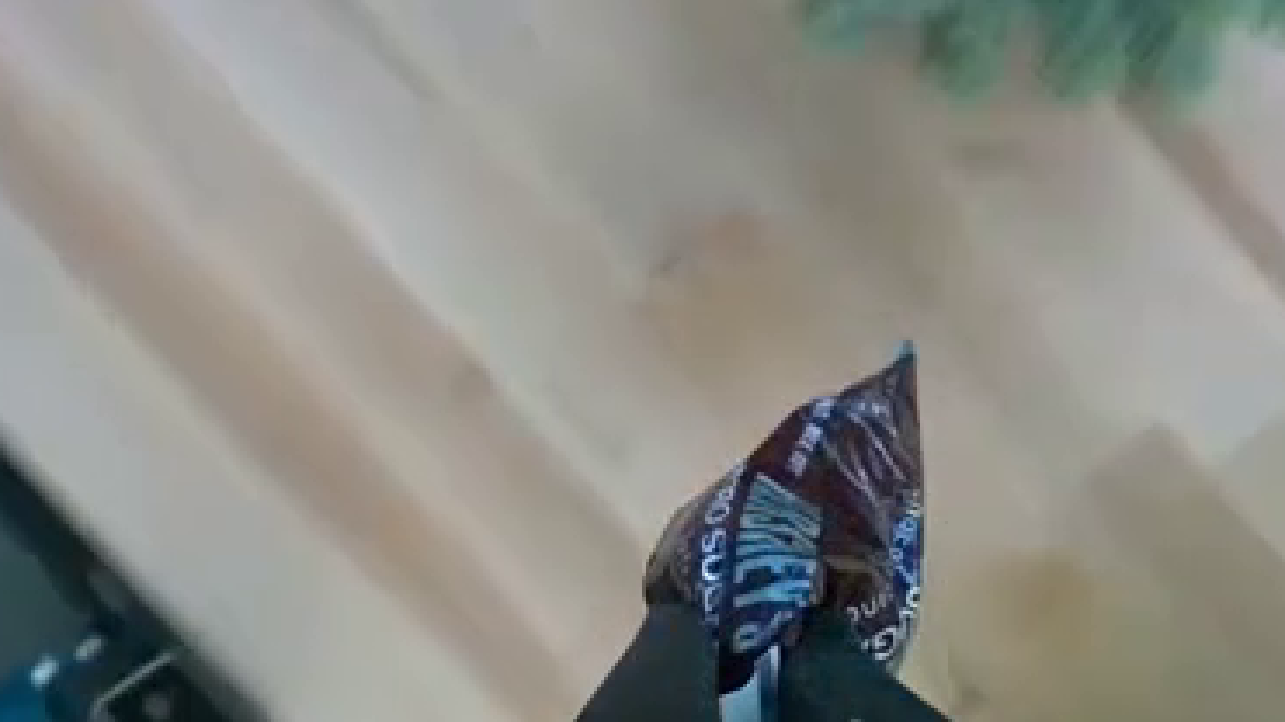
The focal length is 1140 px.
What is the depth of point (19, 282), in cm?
35.8
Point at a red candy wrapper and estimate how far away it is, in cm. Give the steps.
Pixel: (797, 543)
Opposite edges: (667, 528), (920, 512)
Apparent span = √((920 − 667)² + (528 − 512)²) = 254 px
Physical span ≈ 2.8 cm
Distance from the camera = focal length × physical span ÷ apparent span = 1140 × 2.8 ÷ 254 = 12.6 cm
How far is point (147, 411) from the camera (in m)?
0.36
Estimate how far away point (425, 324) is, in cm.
33.8
